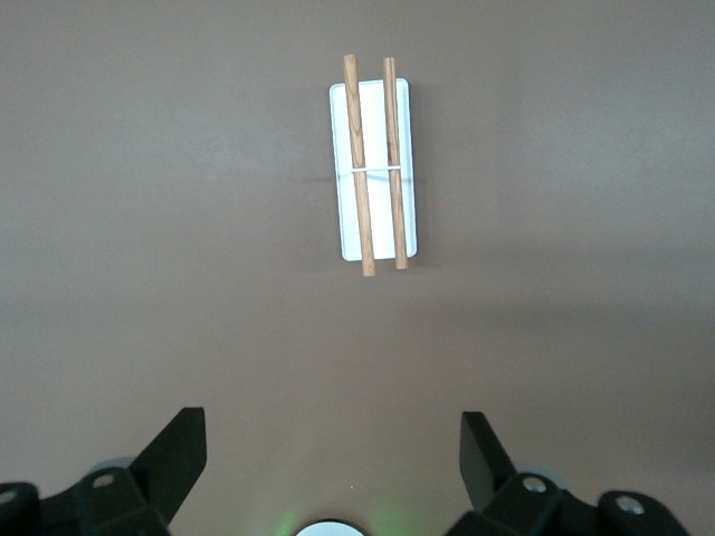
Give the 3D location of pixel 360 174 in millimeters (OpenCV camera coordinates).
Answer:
(-1, -108, 478)

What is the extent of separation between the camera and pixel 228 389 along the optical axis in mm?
671

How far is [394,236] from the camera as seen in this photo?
20.56 inches

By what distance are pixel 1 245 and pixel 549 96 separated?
0.817 metres

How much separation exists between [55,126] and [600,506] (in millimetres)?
755

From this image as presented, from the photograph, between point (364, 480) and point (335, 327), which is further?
point (364, 480)

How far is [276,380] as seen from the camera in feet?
2.183

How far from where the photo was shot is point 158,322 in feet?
2.154

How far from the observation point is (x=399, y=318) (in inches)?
25.21

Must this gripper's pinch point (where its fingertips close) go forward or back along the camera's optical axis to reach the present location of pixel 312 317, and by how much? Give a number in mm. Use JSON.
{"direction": "forward", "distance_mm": 481}

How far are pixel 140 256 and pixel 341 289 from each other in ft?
0.994

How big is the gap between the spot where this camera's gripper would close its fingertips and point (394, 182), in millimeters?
385

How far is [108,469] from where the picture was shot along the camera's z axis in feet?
0.364

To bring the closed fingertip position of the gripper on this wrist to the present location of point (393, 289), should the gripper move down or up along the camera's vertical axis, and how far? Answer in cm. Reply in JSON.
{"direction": "up", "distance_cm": 3.7}

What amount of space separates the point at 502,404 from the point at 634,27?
0.547 meters

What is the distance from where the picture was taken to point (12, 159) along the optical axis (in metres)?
0.620

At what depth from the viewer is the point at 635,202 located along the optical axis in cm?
59.6

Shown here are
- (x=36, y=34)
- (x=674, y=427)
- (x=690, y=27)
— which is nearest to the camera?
(x=690, y=27)

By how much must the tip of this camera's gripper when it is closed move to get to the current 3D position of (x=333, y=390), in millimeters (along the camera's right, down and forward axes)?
(-32, 118, 500)

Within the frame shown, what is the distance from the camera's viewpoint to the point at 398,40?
572 millimetres

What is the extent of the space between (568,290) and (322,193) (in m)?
0.379

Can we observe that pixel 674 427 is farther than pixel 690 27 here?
Yes

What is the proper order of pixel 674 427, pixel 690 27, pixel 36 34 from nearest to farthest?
pixel 690 27 → pixel 36 34 → pixel 674 427

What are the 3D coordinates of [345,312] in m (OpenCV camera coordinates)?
(-0.023, 0.058, 0.642)

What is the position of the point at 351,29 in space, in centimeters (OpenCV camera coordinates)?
(-1.3, -32.4, 57.2)

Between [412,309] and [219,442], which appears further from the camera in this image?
[219,442]

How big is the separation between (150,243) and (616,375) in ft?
2.356
